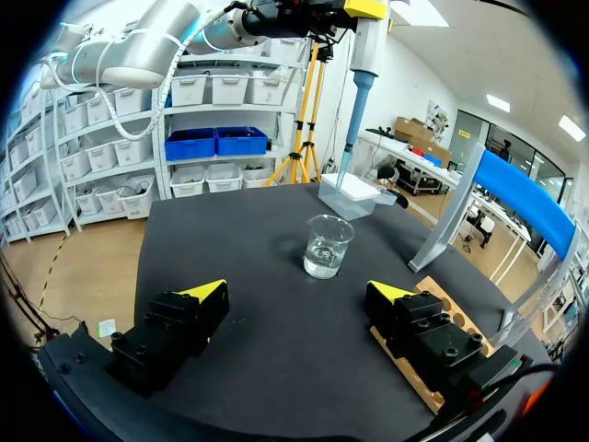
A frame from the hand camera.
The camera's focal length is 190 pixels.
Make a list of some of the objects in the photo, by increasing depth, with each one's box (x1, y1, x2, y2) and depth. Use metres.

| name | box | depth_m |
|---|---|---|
| glass beaker | [304, 215, 354, 279] | 0.276 |
| white storage bin | [171, 75, 209, 107] | 1.004 |
| white storage bin | [211, 75, 249, 104] | 1.121 |
| white storage bin | [117, 176, 155, 219] | 1.159 |
| blue plastic bin | [165, 128, 215, 161] | 1.242 |
| blue plastic bin | [215, 127, 268, 156] | 1.375 |
| white storage bin | [170, 167, 204, 198] | 1.640 |
| white storage bin | [205, 164, 243, 192] | 1.791 |
| white storage bin | [242, 168, 272, 189] | 1.924 |

